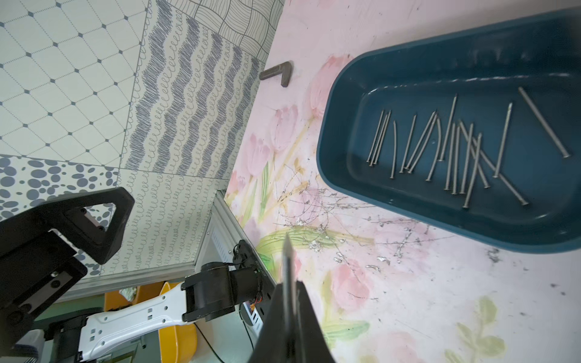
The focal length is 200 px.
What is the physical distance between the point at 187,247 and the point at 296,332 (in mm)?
751

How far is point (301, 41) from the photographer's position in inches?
17.12

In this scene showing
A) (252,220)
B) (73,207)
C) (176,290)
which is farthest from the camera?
(252,220)

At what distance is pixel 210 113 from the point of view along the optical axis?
0.55 metres

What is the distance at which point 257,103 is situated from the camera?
0.54 meters

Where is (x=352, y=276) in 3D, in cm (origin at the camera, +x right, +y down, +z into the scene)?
(9.8, 13.9, 30.7)

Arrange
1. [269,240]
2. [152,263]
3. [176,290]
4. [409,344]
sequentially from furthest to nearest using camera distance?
[152,263] → [269,240] → [176,290] → [409,344]

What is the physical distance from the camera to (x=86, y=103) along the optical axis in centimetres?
40.2

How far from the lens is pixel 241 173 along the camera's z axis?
56.9 centimetres

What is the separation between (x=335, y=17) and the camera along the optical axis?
0.37 meters

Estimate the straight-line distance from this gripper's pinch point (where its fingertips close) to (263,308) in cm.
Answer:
40.2

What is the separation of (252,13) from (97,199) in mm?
529

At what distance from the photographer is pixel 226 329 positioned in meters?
0.54

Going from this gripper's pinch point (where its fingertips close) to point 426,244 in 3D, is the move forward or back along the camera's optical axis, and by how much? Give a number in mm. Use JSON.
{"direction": "forward", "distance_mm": 148}

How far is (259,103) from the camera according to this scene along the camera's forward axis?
21.09 inches

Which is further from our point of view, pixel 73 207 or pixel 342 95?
pixel 342 95

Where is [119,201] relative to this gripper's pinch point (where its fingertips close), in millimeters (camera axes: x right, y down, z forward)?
(-134, -33, 65)

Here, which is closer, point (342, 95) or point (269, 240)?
point (342, 95)

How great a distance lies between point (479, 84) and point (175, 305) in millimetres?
519

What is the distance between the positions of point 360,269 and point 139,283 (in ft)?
2.22

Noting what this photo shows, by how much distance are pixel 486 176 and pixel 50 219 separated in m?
0.40

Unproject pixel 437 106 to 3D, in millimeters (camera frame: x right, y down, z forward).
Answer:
(179, -79, 243)

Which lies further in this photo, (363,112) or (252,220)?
(252,220)

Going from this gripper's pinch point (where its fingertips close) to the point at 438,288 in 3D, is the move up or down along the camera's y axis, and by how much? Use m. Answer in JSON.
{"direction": "down", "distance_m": 0.068}

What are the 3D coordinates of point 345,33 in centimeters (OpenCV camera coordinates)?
(10.1, -23.4, 35.4)

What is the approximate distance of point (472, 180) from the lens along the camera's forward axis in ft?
0.69

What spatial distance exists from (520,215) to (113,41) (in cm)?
64.7
